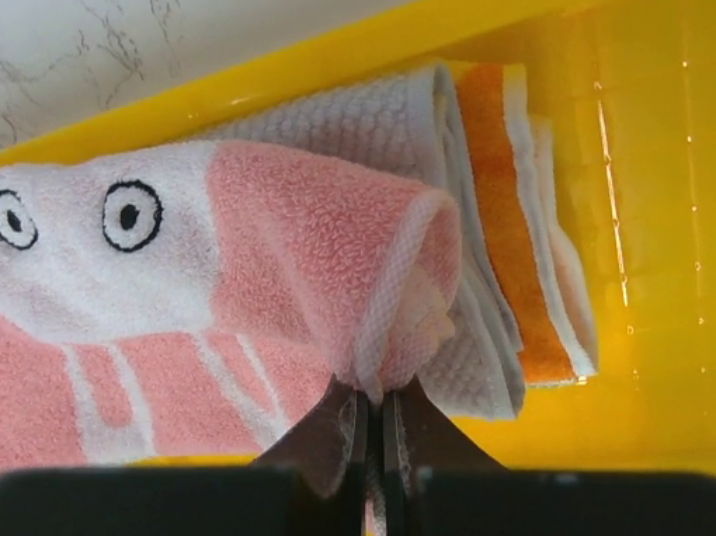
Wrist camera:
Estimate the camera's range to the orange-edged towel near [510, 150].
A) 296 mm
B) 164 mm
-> B
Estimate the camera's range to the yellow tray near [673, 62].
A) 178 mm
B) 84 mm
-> A
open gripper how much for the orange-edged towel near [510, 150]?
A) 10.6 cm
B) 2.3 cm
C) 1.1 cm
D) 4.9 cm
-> B
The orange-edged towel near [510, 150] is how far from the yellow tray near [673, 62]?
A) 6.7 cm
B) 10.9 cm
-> A
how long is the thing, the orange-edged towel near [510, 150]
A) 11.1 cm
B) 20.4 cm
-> A
